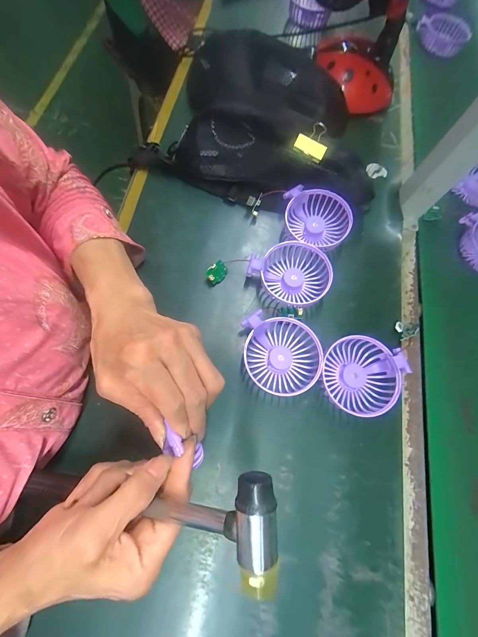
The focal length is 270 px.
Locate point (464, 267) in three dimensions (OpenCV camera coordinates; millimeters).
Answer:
(387, -88, 471)

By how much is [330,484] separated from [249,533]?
0.604 feet

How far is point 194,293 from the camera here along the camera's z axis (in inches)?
14.73

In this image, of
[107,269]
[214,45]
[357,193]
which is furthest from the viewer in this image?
[214,45]

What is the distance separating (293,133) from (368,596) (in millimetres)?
537

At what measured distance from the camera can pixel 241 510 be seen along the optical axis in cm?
15.9

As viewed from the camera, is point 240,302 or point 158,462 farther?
point 240,302

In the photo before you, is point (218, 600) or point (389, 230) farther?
point (389, 230)

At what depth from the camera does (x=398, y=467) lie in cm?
31.3

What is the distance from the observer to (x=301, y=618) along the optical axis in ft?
0.861

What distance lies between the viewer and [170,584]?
0.876 feet

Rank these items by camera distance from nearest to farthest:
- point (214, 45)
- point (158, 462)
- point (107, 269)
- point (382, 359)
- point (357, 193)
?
1. point (158, 462)
2. point (107, 269)
3. point (382, 359)
4. point (357, 193)
5. point (214, 45)

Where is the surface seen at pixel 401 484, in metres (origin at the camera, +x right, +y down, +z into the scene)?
(0.180, 0.185, 0.305)

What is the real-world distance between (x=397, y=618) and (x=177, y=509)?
0.265m

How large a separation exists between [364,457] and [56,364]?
337 millimetres

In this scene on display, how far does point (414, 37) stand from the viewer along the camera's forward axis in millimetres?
594

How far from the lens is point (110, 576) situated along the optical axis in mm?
168

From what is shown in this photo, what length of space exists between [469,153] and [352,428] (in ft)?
1.145

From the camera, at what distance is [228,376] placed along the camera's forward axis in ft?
1.114

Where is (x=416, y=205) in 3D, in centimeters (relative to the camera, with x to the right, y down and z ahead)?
(25.8, -16.4, 39.8)

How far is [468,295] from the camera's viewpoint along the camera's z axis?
497 millimetres

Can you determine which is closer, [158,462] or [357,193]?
[158,462]

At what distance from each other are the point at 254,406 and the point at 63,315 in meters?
0.227
